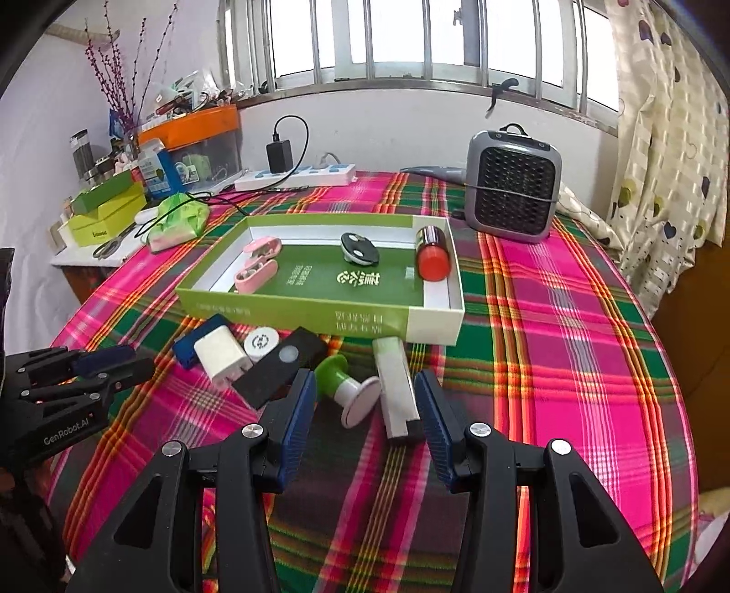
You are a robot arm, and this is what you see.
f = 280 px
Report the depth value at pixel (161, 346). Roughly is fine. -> Depth: 8 inches.
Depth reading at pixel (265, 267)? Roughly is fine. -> It's roughly 10 inches from the lens.
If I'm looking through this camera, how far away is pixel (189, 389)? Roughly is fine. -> Its depth is about 7 inches.
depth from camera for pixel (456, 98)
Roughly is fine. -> Estimated at 20 inches.
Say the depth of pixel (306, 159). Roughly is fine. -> About 27 inches.
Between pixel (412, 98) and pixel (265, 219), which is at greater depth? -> I think pixel (412, 98).
